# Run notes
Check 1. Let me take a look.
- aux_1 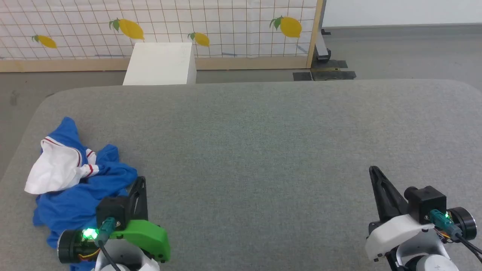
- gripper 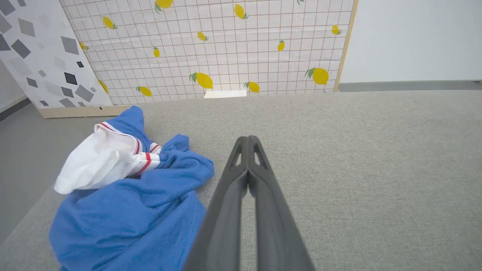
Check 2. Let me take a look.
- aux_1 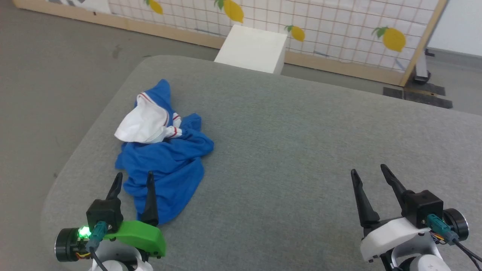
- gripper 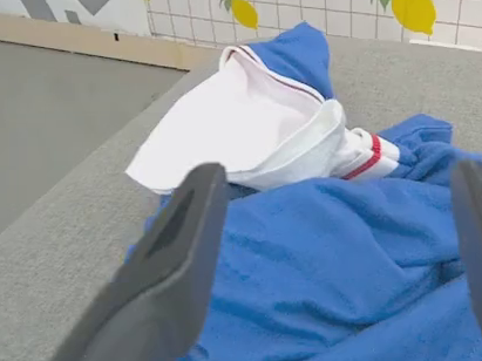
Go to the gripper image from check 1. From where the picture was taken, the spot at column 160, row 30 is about 764 millimeters away.
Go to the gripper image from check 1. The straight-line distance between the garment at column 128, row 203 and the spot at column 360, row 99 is 446 millimeters.
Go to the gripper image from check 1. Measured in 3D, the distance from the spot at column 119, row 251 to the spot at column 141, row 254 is 22 millimeters.
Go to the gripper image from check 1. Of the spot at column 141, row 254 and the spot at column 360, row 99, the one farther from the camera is the spot at column 360, row 99.
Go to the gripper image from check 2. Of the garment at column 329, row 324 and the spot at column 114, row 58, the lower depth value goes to the garment at column 329, row 324.
